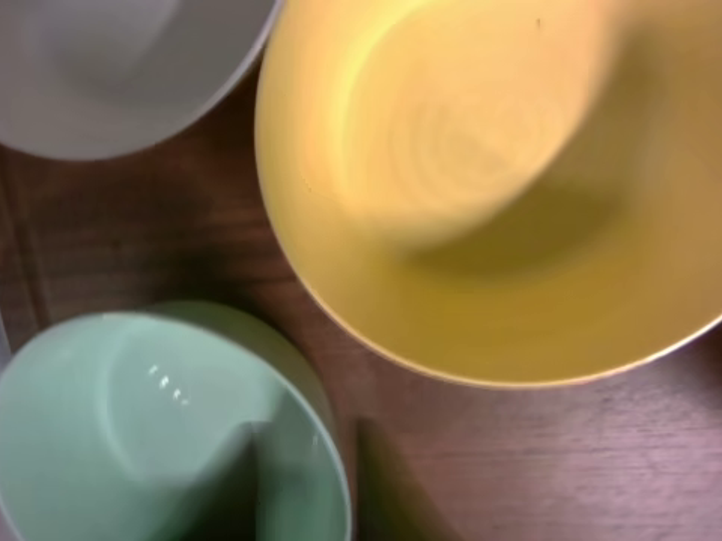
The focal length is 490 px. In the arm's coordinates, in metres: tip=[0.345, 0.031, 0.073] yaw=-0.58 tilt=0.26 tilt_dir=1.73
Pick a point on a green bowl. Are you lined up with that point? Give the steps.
Green bowl: pixel (134, 391)
Spot straight below the gripper: (336, 313)
Offset right in the image ≈ -0.080 m
Offset up in the image ≈ -0.038 m
Image right, in the arm's axes = (cos(yaw), sin(yaw)) = (cos(-0.58), sin(-0.58)) = (0.836, -0.548)
Image up, in the arm's axes = (-sin(yaw), cos(yaw)) = (0.548, 0.836)
Move = offset right × image right + offset up × image up = -0.080 × (0.836, -0.548) + (-0.038) × (0.548, 0.836) = (-0.088, 0.012) m
Goal = tip + move = (0.345, 0.031) + (-0.088, 0.012) = (0.257, 0.043) m
Distance to move = √((-0.088)² + 0.012²) = 0.089 m
Lined up (within 0.02 m)? 0.089 ≥ 0.02, so no
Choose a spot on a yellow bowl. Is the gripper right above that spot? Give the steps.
Yellow bowl: pixel (518, 148)
Spot straight below the gripper: (336, 313)
Offset right in the image ≈ 0.054 m
Offset up in the image ≈ 0.057 m
Image right, in the arm's axes = (cos(yaw), sin(yaw)) = (cos(-0.58), sin(-0.58)) = (0.836, -0.548)
Image up, in the arm's axes = (-sin(yaw), cos(yaw)) = (0.548, 0.836)
Move = offset right × image right + offset up × image up = 0.054 × (0.836, -0.548) + 0.057 × (0.548, 0.836) = (0.076, 0.018) m
Goal = tip + move = (0.345, 0.031) + (0.076, 0.018) = (0.421, 0.049) m
Distance to move = √(0.076² + 0.018²) = 0.078 m
Lined up (within 0.02 m)? 0.078 ≥ 0.02, so no
